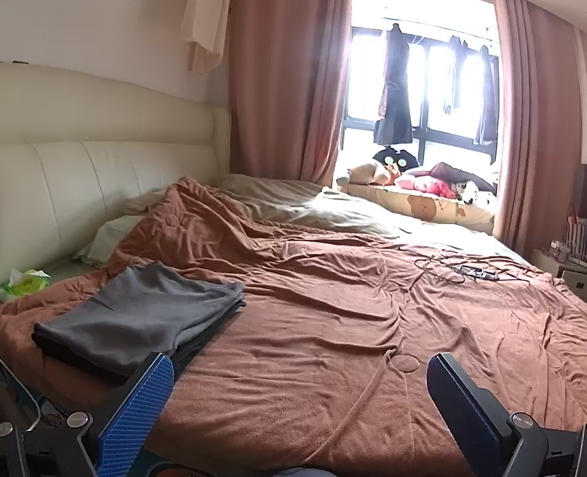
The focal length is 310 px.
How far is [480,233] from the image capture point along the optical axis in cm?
169.7

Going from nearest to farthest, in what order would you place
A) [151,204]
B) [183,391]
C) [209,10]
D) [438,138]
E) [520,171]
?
1. [183,391]
2. [151,204]
3. [209,10]
4. [520,171]
5. [438,138]

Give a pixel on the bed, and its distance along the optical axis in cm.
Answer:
(345, 328), 60.2 cm

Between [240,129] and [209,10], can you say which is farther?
[240,129]

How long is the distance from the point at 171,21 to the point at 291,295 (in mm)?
1596

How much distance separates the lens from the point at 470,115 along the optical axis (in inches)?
83.04

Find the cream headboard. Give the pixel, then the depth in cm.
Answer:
[97, 169], 87.9 cm

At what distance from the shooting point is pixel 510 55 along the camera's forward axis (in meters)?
1.38

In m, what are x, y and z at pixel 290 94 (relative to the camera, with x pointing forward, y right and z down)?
(1.786, -0.023, -0.915)

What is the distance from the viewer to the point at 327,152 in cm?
184.1

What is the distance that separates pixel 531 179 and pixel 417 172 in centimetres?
86.6

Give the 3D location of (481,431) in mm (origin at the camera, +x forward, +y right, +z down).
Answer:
(64, 56, 56)

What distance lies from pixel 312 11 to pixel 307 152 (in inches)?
38.90

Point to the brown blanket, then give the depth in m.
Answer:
[395, 308], 0.707 m

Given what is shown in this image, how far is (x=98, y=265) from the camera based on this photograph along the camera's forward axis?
2.677ft

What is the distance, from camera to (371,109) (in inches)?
96.05

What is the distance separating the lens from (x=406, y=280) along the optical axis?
87.4cm

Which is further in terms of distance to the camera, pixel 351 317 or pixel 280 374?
pixel 351 317

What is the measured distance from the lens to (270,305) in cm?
67.6

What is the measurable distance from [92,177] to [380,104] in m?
1.93
